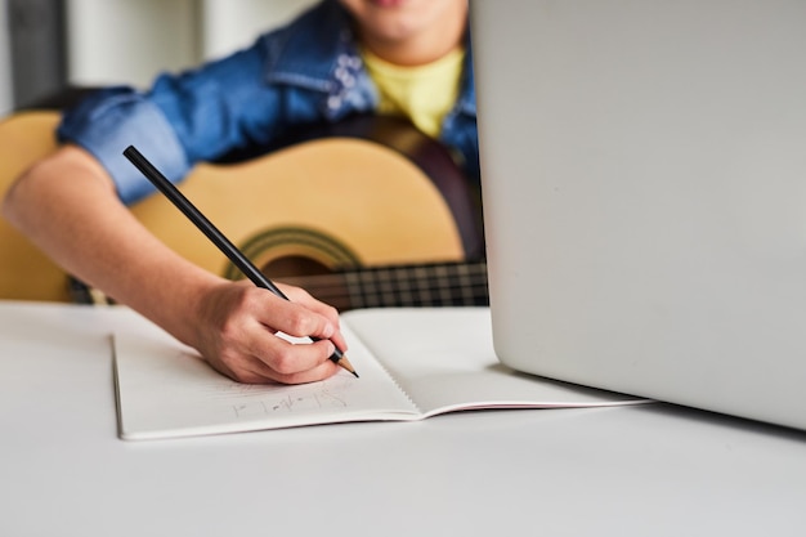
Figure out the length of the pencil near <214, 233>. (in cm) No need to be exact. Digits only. 17
